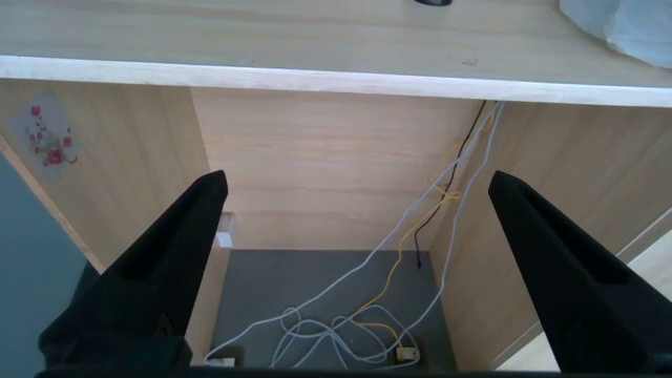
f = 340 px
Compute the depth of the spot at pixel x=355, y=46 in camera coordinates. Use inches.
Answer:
Approximately 11.4 inches
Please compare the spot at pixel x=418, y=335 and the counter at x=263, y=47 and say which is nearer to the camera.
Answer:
The counter at x=263, y=47
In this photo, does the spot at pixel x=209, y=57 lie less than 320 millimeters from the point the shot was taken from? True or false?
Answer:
True
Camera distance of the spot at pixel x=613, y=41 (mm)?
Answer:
Approximately 337 millimeters
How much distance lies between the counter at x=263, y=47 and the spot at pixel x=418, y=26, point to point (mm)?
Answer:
Approximately 166 millimeters
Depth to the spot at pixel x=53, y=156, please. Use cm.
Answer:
Approximately 37.9 centimeters
